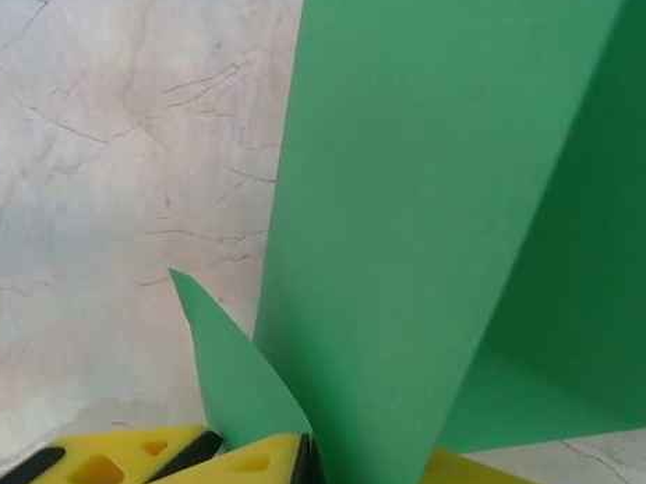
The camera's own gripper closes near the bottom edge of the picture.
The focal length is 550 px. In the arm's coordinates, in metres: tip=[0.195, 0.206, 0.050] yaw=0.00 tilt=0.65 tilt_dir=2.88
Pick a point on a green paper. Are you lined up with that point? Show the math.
Green paper: at (528, 188)
Where the gripper would land if lowered straight down: (337, 461)
Offset right in the picture ≈ 0.032 m
Offset up in the picture ≈ 0.052 m
Picture right, in the arm's axes = (cos(yaw), sin(yaw)) = (cos(0.00), sin(0.00)) = (1.000, 0.000)
Picture up, in the arm's axes = (-sin(yaw), cos(yaw)) = (0.000, 1.000)
Move = offset right × picture right + offset up × picture up = 0.032 × (1.000, 0.000) + 0.052 × (0.000, 1.000) = (0.032, 0.052) m
Target = tip + move = (0.195, 0.206) + (0.032, 0.052) = (0.227, 0.258) m
Length of the move = √(0.032² + 0.052²) = 0.061 m
Lined up (within 0.02 m)? 0.061 ≥ 0.02, so no
